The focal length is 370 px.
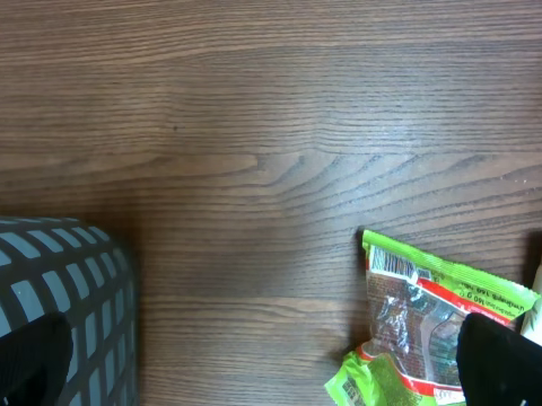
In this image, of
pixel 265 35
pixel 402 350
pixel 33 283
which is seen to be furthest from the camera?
pixel 265 35

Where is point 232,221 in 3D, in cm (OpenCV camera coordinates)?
(-3.4, 1.6, 31.8)

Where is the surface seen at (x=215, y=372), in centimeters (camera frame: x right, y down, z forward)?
(-5.1, 15.4, 32.9)

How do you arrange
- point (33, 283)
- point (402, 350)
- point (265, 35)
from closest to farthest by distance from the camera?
point (33, 283)
point (402, 350)
point (265, 35)

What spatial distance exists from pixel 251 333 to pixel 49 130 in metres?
0.255

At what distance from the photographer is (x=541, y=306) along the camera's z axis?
11.33 inches

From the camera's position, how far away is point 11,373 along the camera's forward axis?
0.226 feet

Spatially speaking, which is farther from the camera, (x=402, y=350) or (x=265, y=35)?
(x=265, y=35)

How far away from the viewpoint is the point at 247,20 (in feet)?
0.999

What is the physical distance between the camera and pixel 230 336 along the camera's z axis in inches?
12.81

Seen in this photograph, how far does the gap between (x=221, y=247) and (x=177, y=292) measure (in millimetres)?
58

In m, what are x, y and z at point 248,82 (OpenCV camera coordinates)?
(-0.019, -0.101, 0.308)

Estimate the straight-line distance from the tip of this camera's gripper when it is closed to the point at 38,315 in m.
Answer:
0.118

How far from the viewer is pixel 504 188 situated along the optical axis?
306 mm

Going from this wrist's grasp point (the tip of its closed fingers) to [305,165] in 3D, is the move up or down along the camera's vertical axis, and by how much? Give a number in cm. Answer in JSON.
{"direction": "up", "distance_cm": 6.6}

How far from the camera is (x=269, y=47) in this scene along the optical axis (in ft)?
1.002

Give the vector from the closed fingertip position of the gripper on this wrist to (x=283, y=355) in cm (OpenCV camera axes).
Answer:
(1.5, 10.2, 23.0)

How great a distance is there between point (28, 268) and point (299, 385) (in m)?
0.249

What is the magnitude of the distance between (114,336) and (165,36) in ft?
0.791

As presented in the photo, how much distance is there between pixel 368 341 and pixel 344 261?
0.066 meters

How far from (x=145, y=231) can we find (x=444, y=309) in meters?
0.252

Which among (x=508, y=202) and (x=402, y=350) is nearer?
(x=402, y=350)

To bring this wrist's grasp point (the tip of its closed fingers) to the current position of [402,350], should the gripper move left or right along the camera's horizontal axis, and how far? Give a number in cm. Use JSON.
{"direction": "right", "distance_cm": 10.0}

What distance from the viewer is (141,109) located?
0.314 meters

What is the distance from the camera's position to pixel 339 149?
309mm

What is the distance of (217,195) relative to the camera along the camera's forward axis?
31.7 centimetres
